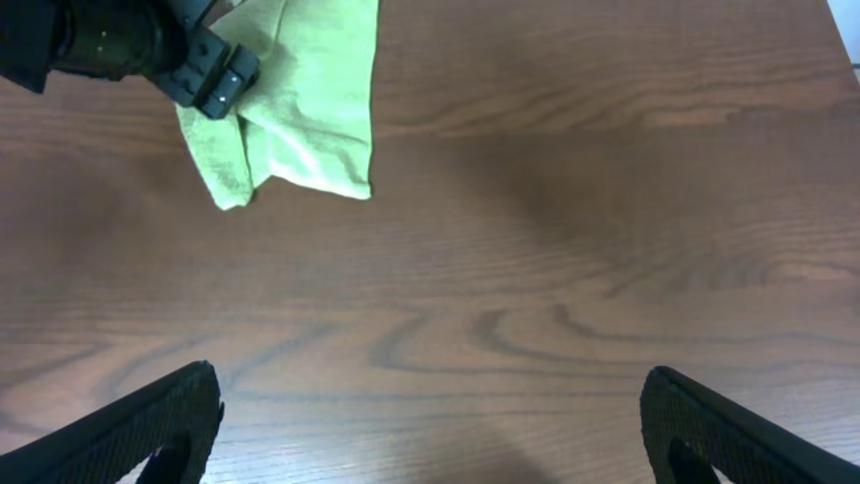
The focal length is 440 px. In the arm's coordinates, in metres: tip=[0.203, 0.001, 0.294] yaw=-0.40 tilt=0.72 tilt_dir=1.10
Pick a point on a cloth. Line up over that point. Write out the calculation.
Cloth: at (293, 135)
Where the gripper would land: (407, 376)
Offset right in the picture ≈ -0.117 m
Offset up in the picture ≈ 0.226 m
Picture right, in the arm's axes = (cos(yaw), sin(yaw)) = (cos(-0.40), sin(-0.40)) = (0.921, -0.389)
Picture up, in the arm's axes = (-sin(yaw), cos(yaw)) = (0.389, 0.921)
Move = offset right · picture right + offset up · picture up = -0.117 · (0.921, -0.389) + 0.226 · (0.389, 0.921) = (-0.020, 0.254) m
New position = tip + move = (0.203, 0.001) + (-0.020, 0.254) = (0.183, 0.255) m
Distance to move = √((-0.020)² + 0.254²) = 0.255 m
Lined up before the move (within 0.02 m)? 0.255 ≥ 0.02, so no
